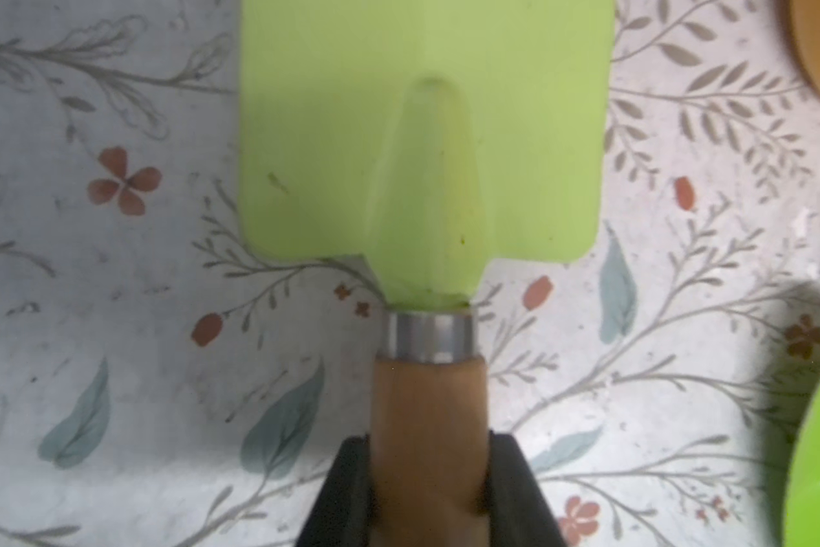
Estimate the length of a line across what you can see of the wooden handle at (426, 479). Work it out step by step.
Real span: about 2.1 cm
Edges: (371, 479), (485, 479)
Apparent span = 485 - 371 = 114 px
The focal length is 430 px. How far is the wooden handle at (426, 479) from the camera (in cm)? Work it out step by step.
Distance from the camera = focal length * real span / apparent span = 430 * 2.1 / 114 = 7.9 cm
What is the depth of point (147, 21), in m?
0.092
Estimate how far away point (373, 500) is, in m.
0.078
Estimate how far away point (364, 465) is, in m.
0.082
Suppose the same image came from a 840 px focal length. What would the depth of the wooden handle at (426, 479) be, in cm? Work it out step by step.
Distance from the camera = focal length * real span / apparent span = 840 * 2.1 / 114 = 15.5 cm
